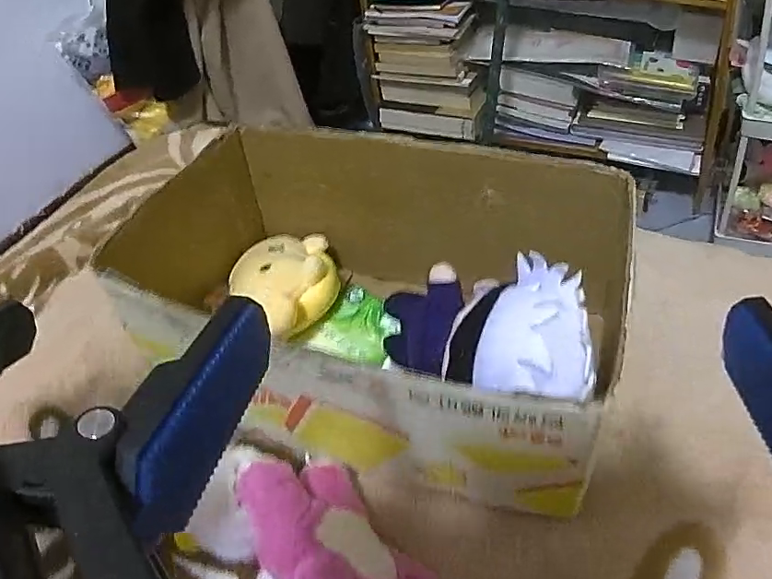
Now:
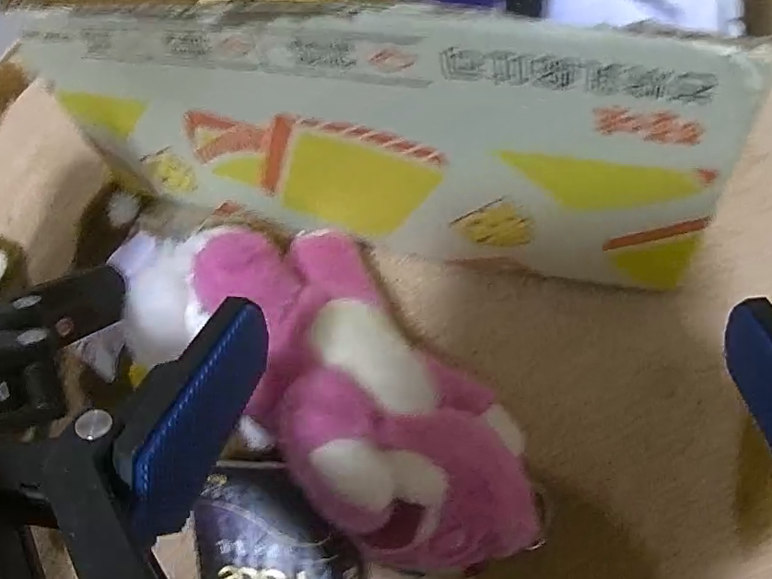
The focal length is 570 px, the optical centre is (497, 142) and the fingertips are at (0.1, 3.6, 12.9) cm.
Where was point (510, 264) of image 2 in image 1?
[455, 494]
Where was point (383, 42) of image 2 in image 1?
[372, 380]
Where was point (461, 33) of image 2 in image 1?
[417, 386]
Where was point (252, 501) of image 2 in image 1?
out of view
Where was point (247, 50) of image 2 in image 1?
[289, 363]
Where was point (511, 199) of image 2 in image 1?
[452, 462]
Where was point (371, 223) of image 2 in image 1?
[359, 459]
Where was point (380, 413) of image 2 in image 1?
out of view
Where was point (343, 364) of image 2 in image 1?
[336, 549]
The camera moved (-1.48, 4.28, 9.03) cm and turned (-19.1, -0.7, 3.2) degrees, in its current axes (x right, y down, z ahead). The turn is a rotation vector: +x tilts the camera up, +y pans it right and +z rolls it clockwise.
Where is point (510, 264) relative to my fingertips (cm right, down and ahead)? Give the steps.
Same point in image 1: (455, 494)
Lens distortion: too large to triangulate
Estimated depth ≈ 18.9 cm
Right of the camera = (x - centre x) × depth / focal length = (510 - 497) × 18.9 / 570 = 0.4 cm
Down from the camera = (y - centre y) × depth / focal length = (264 - 142) × 18.9 / 570 = 4.0 cm
Offset = (right, down, depth) - fingertips = (0.4, 4.0, 18.9) - (0.1, 3.6, 12.9) = (0.3, 0.4, 6.0) cm
Between the fingers? no
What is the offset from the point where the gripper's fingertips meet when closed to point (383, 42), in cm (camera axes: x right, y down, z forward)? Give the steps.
Same point in image 1: (372, 380)
Lens distortion: too large to triangulate
Estimated depth ≈ 11.8 cm
Right of the camera = (x - centre x) × depth / focal length = (383 - 497) × 11.8 / 570 = -2.4 cm
Down from the camera = (y - centre y) × depth / focal length = (42 - 142) × 11.8 / 570 = -2.1 cm
Offset = (right, down, depth) - fingertips = (-2.4, -2.1, 11.8) - (0.1, 3.6, 12.9) = (-2.5, -5.7, -1.1) cm
Between the fingers? no
